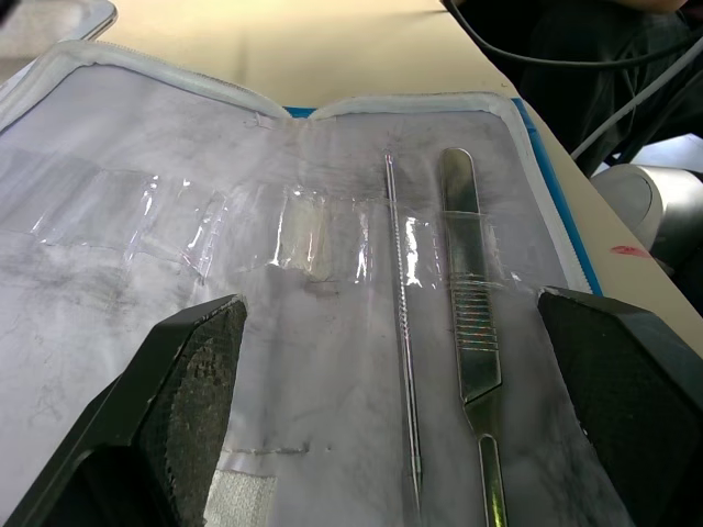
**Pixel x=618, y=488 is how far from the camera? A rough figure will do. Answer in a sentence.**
Measured from the camera, pixel x=618, y=488 is 0.07 m away.

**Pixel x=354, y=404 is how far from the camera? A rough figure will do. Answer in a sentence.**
Measured from the camera, pixel x=354, y=404 is 0.10 m away.

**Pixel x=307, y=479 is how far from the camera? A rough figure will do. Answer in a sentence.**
Measured from the camera, pixel x=307, y=479 is 0.09 m away.

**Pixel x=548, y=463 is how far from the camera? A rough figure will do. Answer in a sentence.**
Measured from the camera, pixel x=548, y=463 is 0.08 m away.

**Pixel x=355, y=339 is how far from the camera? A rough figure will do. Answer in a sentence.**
Measured from the camera, pixel x=355, y=339 is 0.11 m away.

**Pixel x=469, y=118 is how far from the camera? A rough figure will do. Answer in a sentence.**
Measured from the camera, pixel x=469, y=118 is 0.17 m away.

